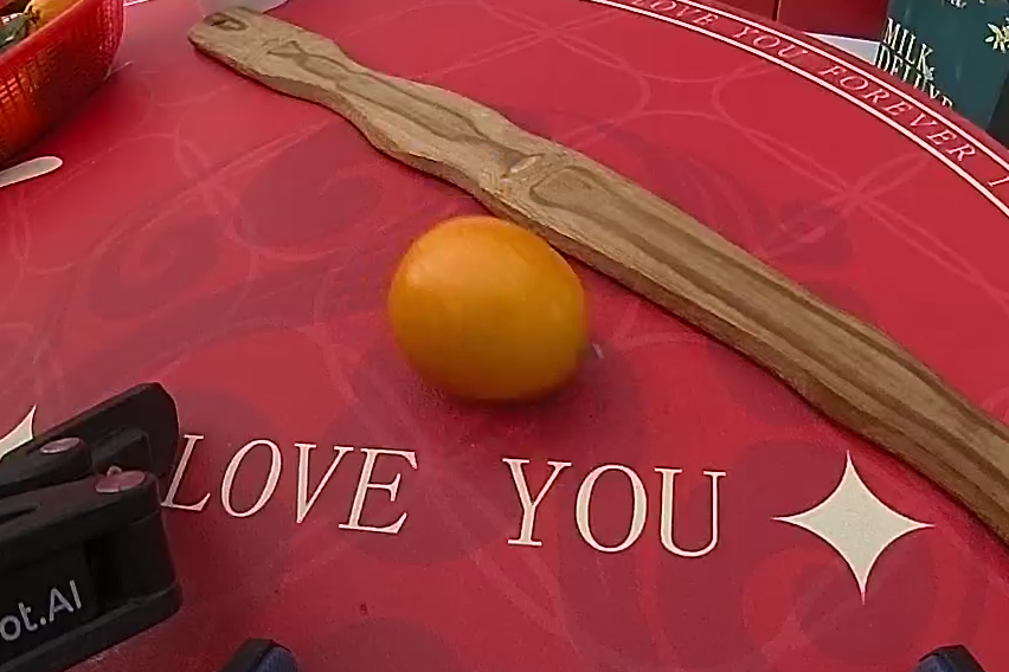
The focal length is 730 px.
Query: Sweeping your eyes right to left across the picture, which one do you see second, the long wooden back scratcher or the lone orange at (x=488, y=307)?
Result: The lone orange.
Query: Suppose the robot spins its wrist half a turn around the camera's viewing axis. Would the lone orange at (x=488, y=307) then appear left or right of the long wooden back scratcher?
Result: Right.
